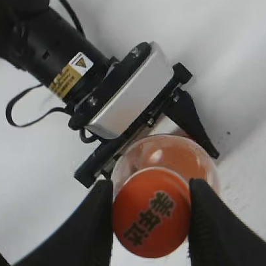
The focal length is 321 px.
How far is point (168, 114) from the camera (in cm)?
30.4
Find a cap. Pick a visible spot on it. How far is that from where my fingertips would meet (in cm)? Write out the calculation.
Where the fingertips would meet: pixel (152, 205), depth ≈ 12.1 cm
Cap: pixel (152, 213), depth ≈ 11.3 cm
Forward = object depth − fingertip depth = 11.3 − 12.1 = -0.8 cm
Right of the fingertips ≈ 0.0 cm
Down from the fingertips ≈ 0.1 cm
Total distance = √(forward² + right² + down²) = √((-0.8)² + 0.0² + 0.1²) = 0.8 cm
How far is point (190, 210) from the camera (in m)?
0.11
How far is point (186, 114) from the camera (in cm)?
29.5
